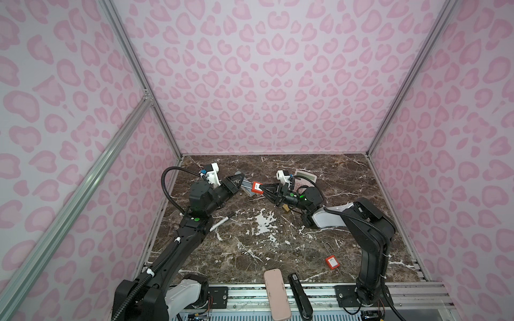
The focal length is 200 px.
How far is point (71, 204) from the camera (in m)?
0.562
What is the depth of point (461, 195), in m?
0.711
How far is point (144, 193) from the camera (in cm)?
94.9
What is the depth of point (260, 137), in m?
1.175
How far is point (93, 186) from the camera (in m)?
0.623
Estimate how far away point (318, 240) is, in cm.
89.0
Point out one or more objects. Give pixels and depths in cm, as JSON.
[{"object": "pink case", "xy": [280, 309], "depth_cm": 70.2}, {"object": "aluminium base rail", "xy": [428, 301], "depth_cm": 74.0}, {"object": "black stapler", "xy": [303, 302], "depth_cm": 70.4}]
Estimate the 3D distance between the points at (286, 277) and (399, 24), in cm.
107.2
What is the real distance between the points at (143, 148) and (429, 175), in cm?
126.7
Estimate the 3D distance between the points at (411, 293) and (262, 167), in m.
0.852
